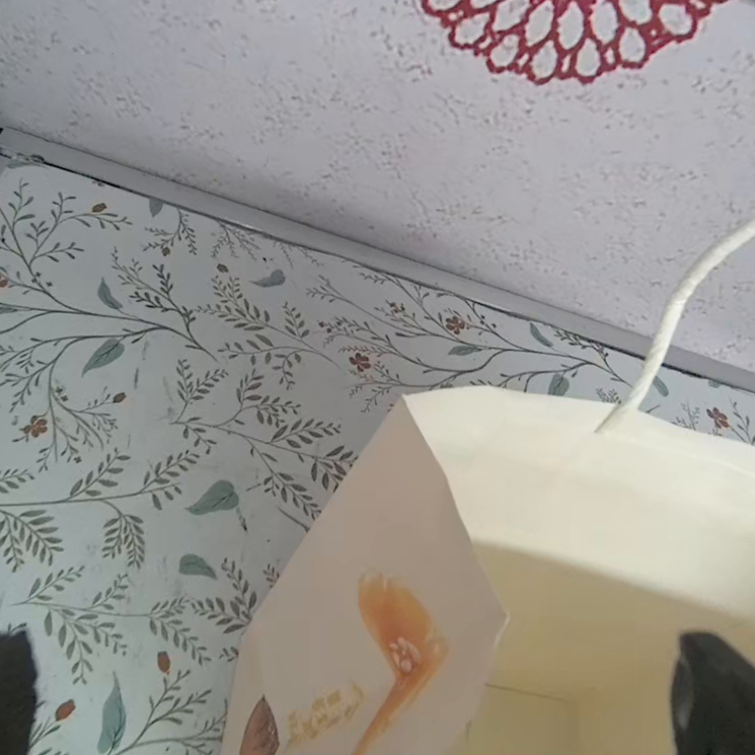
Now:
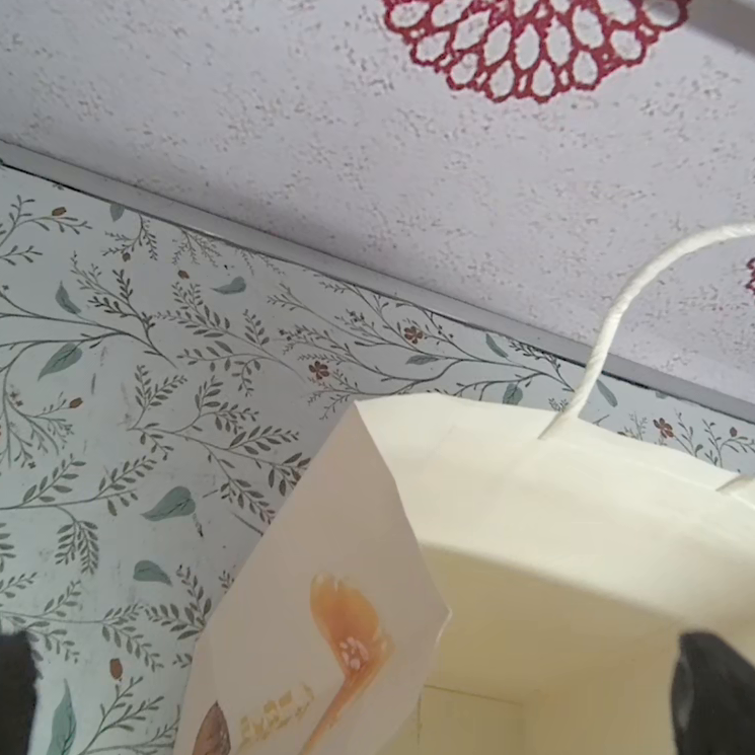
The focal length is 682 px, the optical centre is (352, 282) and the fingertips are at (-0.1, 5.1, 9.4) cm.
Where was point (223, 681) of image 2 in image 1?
[270, 676]
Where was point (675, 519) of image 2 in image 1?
[741, 515]
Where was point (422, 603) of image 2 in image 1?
[476, 607]
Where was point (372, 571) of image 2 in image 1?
[422, 572]
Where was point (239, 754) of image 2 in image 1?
[288, 750]
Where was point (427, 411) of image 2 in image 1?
[476, 404]
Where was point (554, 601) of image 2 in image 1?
[610, 599]
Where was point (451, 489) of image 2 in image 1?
[503, 485]
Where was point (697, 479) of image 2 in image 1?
out of view
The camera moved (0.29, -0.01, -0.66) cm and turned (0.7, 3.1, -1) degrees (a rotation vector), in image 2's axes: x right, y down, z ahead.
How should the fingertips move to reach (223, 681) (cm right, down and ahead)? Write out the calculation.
In image 1: (270, 676)
Lens distortion: small
Without the rotation = (270, 676) rotated by (-0.7, -3.1, 1) degrees = (224, 689)
Disparity in y = 689 - 681 = 8 px, too small to triangulate
Depth by eye ≈ 30.4 cm
Right of the camera ≈ -5.7 cm
Down from the camera ≈ 16.7 cm
Offset = (right, down, depth) - fingertips = (-5.7, 16.7, 30.4) - (-0.1, 5.1, 9.4) = (-5.6, 11.6, 21.0) cm
Would the fingertips close on that exact spot? no
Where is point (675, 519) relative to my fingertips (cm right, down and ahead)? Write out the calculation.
In image 1: (741, 515)
Lens distortion: small, but non-square pixels can throw off triangulation
Depth by eye ≈ 24.0 cm
Right of the camera ≈ 11.5 cm
Down from the camera ≈ 7.8 cm
Offset = (right, down, depth) - fingertips = (11.5, 7.8, 24.0) - (-0.1, 5.1, 9.4) = (11.6, 2.7, 14.6) cm
Would the fingertips close on that exact spot? no
